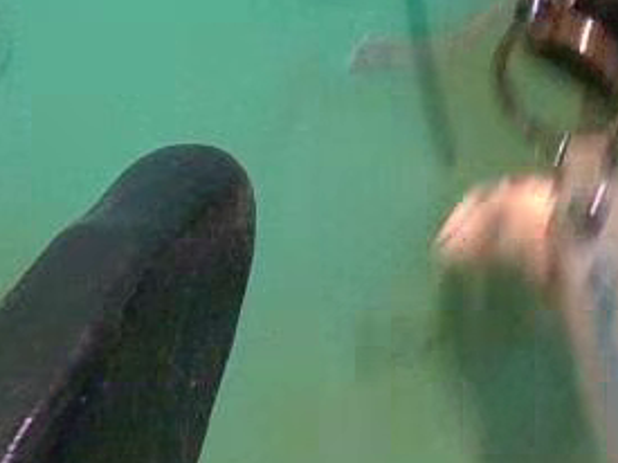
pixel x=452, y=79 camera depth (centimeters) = 18
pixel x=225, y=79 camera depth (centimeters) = 16
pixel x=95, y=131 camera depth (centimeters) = 16
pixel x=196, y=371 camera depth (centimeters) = 9
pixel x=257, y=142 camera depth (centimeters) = 17
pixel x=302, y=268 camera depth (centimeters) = 19
